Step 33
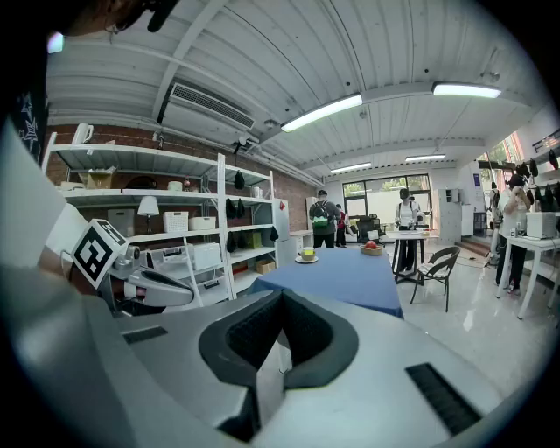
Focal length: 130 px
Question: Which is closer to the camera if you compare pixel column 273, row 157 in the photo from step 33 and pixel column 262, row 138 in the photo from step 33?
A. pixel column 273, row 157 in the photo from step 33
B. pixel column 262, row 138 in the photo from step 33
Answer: B

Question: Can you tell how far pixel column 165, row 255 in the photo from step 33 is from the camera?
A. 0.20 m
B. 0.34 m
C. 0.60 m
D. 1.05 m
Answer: D

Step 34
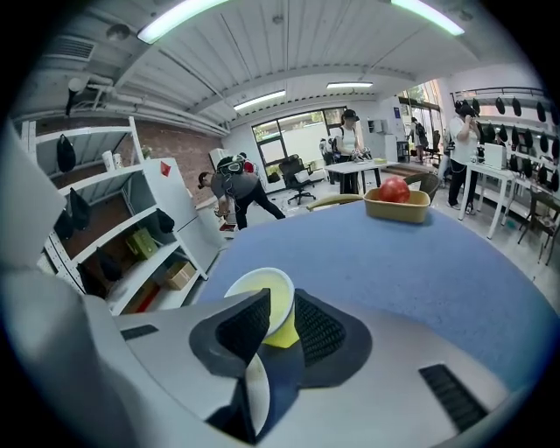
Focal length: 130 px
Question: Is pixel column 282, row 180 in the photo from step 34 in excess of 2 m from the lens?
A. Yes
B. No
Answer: A

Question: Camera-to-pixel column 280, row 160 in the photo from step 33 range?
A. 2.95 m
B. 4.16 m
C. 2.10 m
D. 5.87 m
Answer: A

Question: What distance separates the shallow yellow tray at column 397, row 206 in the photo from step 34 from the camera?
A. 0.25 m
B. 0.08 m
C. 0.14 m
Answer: A

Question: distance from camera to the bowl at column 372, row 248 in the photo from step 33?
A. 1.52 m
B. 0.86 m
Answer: B

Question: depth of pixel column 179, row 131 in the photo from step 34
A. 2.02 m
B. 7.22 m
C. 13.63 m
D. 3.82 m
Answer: A

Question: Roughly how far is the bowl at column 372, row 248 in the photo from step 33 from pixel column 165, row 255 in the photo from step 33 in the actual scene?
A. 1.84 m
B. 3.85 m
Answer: A

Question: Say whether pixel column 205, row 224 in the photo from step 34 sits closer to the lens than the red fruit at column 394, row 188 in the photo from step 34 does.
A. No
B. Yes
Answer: A

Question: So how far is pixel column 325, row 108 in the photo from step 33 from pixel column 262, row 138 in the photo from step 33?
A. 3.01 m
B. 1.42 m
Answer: B

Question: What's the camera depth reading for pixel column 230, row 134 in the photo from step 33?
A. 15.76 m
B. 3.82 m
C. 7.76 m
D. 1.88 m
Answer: D

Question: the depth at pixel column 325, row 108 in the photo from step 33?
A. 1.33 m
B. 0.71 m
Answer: A

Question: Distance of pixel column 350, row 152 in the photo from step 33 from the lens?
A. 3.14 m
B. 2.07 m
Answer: A

